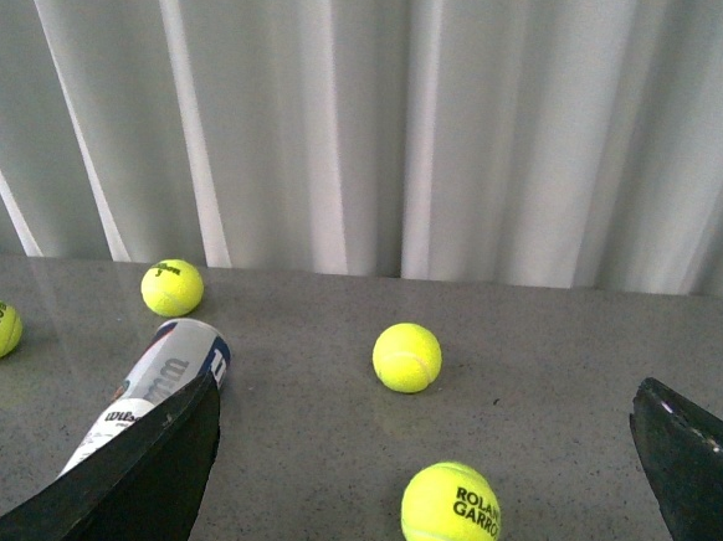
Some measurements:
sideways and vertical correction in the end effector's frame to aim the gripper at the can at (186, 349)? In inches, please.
7.1 in left, then 8.2 in down.
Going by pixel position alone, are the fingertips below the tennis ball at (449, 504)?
No.
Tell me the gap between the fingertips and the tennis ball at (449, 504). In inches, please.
9.7 in.
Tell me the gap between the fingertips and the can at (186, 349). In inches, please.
15.3 in.
